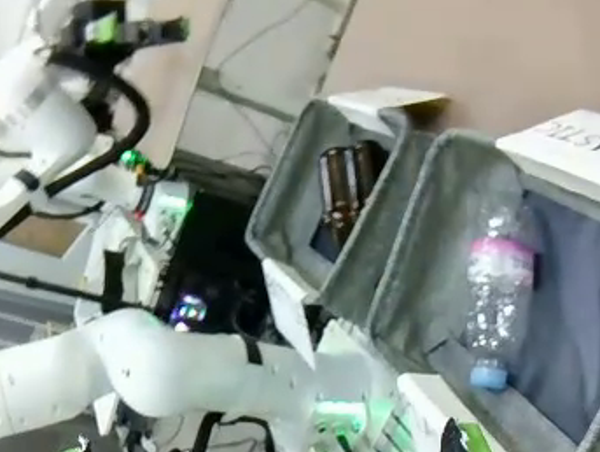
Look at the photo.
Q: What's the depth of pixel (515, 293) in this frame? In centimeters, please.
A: around 53.3 cm
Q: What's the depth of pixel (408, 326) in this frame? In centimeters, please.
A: around 62.3 cm
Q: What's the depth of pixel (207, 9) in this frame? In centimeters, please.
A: around 191.0 cm
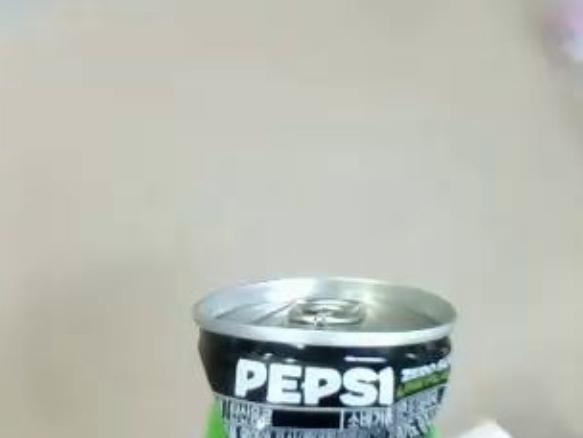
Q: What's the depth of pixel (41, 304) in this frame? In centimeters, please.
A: around 35.0 cm
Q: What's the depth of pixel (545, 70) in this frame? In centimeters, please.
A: around 43.1 cm
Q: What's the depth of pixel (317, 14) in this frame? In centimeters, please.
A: around 39.4 cm
